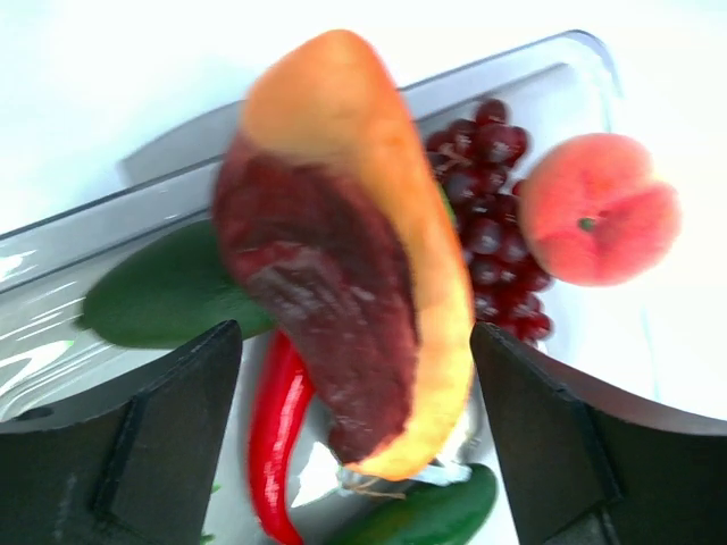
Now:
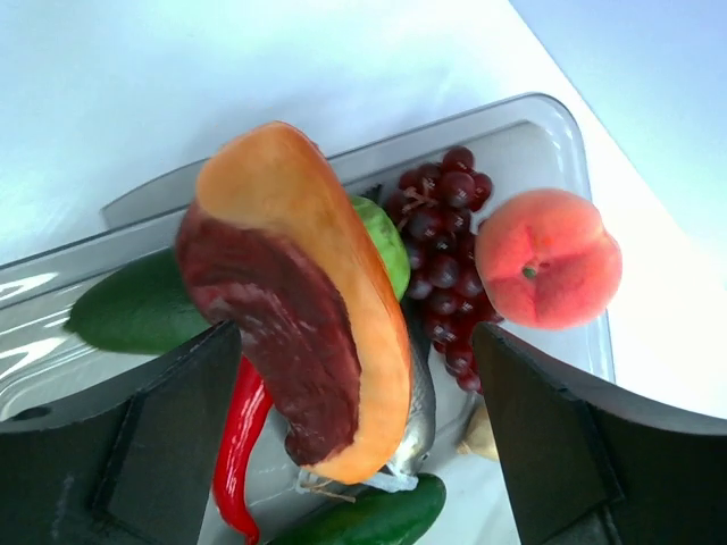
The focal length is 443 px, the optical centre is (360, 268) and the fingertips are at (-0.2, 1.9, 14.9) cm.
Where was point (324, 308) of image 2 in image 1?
[384, 268]
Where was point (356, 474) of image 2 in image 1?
[406, 467]
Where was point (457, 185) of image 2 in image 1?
[495, 138]
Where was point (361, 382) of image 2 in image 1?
[419, 357]
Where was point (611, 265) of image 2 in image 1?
[677, 205]
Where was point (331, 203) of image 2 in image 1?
[401, 128]
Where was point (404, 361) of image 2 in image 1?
[469, 326]
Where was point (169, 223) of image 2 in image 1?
[197, 180]
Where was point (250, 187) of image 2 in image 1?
[310, 106]
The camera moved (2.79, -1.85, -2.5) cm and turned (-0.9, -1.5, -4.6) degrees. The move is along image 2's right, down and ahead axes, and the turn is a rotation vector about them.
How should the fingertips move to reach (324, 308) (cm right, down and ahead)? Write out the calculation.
In image 1: (384, 268)
Lens distortion: small
With the camera's turn undone = (384, 268) rotated by (0.9, 1.5, 4.6) degrees = (396, 263)
Shift in x = 396 - 324 = 72 px
Pixels from centre = 396 - 360 = 36 px
Depth = (focal length * move right - pixels from centre * move ahead) / shift = (443 * 2.79 - 36 * (-2.5)) / 72 = (1235.97 - (-90)) / 72 = 1325.97 / 72 = 18.4 cm
Right of the camera = (x - centre x) * depth / focal length = (324 - 360) * 18.4 / 443 = -1.5 cm
Down from the camera = (y - centre y) * depth / focal length = (308 - 268) * 18.4 / 443 = 1.7 cm
Offset = (right, down, depth) - fingertips = (-1.5, 1.7, 18.4) - (-0.2, 1.9, 14.9) = (-1.3, -0.2, 3.5) cm
Between the fingers? no
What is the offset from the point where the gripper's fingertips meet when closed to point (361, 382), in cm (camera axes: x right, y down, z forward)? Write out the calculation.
In image 1: (419, 357)
Lens distortion: small
With the camera's turn undone = (419, 357) rotated by (0.9, 1.5, 4.6) degrees = (424, 355)
Shift in x = 424 - 361 = 63 px
Pixels from centre = 424 - 360 = 64 px
Depth = (focal length * move right - pixels from centre * move ahead) / shift = (443 * 2.79 - 64 * (-2.5)) / 63 = (1235.97 - (-160)) / 63 = 1395.97 / 63 = 22.2 cm
Right of the camera = (x - centre x) * depth / focal length = (361 - 360) * 22.2 / 443 = 0.1 cm
Down from the camera = (y - centre y) * depth / focal length = (382 - 268) * 22.2 / 443 = 5.7 cm
Offset = (right, down, depth) - fingertips = (0.1, 5.7, 22.2) - (-0.2, 1.9, 14.9) = (0.3, 3.8, 7.3) cm
Between the fingers? no
